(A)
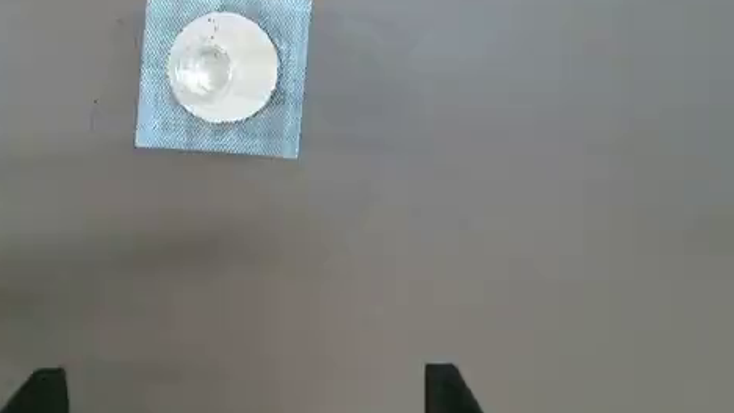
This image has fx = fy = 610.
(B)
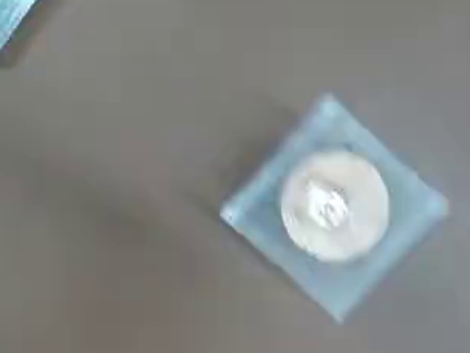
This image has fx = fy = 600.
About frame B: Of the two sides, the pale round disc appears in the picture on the right.
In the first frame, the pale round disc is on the left.
